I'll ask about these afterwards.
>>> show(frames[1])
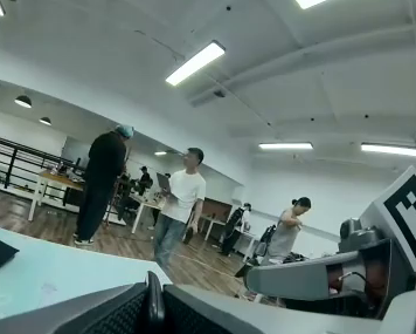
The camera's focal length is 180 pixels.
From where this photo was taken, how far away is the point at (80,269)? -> about 0.40 meters
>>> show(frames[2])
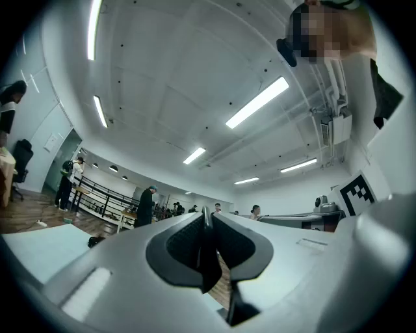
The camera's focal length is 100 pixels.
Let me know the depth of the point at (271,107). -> about 1.88 meters
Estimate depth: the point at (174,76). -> about 1.72 meters
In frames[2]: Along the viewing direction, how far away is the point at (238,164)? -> about 4.19 meters
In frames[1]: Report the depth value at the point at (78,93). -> about 2.77 meters
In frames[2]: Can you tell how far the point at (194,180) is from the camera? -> about 4.71 meters
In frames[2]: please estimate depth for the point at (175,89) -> about 2.02 meters
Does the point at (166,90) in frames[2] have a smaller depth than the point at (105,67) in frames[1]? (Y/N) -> Y
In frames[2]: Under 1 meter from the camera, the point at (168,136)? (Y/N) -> N
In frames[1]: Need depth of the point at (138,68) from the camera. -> about 3.52 meters
